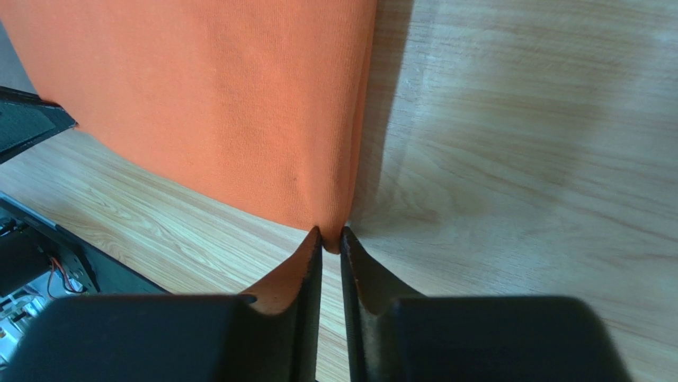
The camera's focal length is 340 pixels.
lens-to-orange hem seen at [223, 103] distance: 14.1 centimetres
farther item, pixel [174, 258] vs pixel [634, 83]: pixel [174, 258]
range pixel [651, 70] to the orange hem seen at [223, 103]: 13.5 centimetres
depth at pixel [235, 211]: 18.8 centimetres
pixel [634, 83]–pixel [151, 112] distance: 18.7 centimetres
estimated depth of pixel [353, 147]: 12.3 centimetres
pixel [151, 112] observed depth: 17.1 centimetres
